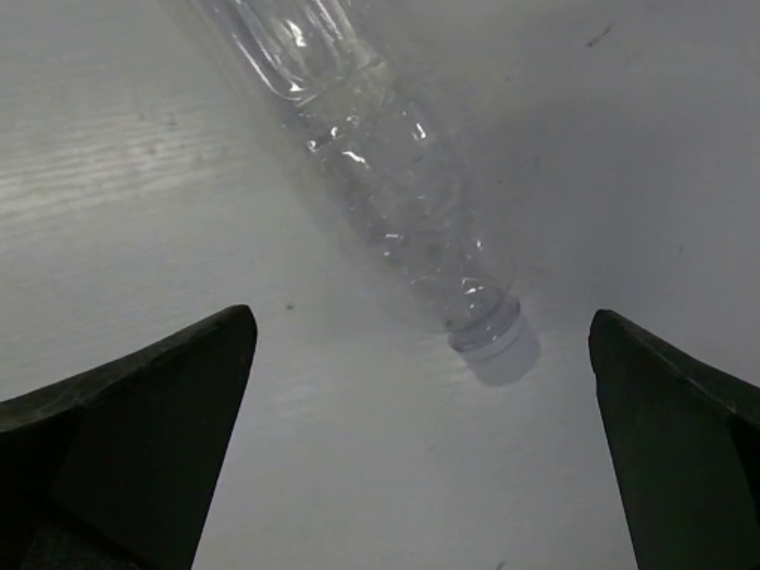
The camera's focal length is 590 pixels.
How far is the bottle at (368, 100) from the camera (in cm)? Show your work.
Physical span ≈ 6.3 cm
Opposite edges: (285, 160), (417, 66)
Span in the image = √((417 − 285)² + (160 − 66)²) = 162 px
Depth = focal length × physical span ÷ span in the image = 590 × 6.3 ÷ 162 = 22.9 cm
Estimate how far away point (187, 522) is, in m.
0.114
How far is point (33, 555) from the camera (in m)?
0.072
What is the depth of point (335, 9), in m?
0.217
